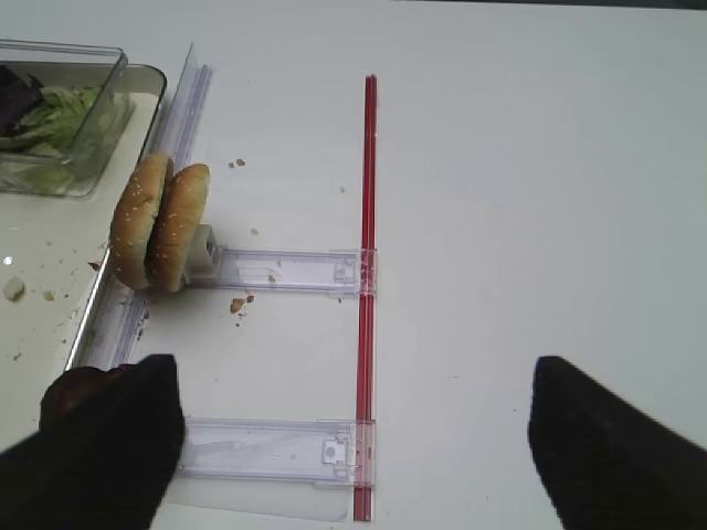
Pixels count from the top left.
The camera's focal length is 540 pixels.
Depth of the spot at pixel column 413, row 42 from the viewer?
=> around 57.9 centimeters
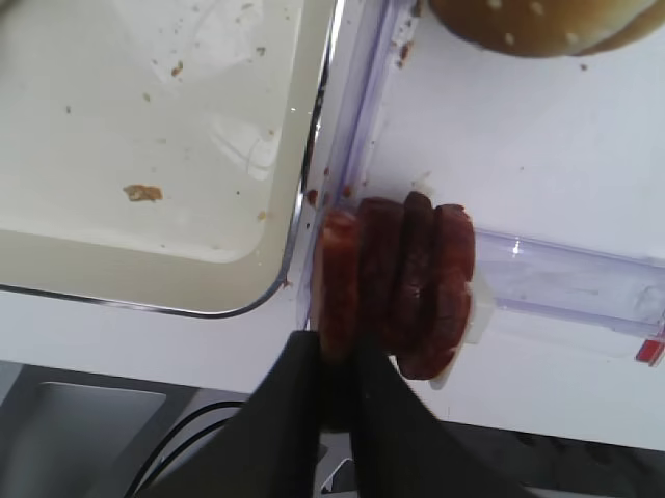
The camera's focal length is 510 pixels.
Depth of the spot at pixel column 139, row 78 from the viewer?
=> around 17.5 centimeters
